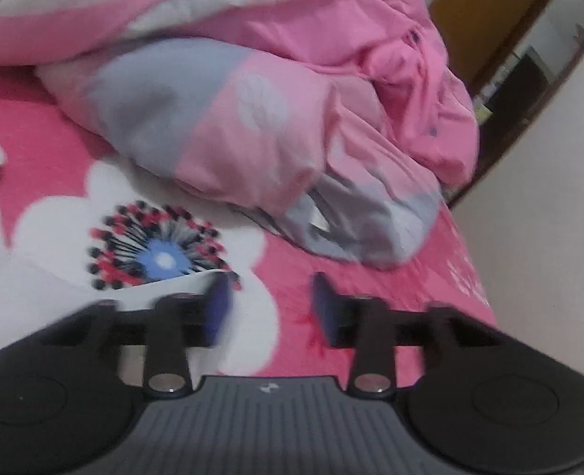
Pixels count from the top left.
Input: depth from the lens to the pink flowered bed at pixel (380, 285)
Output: Estimated at 45.3 centimeters.
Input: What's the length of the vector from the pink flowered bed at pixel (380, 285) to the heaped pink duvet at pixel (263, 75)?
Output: roughly 30.2 centimeters
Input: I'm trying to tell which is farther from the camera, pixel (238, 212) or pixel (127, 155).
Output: I'd go with pixel (238, 212).
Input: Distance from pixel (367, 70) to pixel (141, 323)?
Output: It comes to 57.9 centimeters.
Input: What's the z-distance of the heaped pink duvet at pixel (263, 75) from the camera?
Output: Approximately 30.4 centimeters.
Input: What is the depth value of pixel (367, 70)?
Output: Close to 54.2 centimeters.
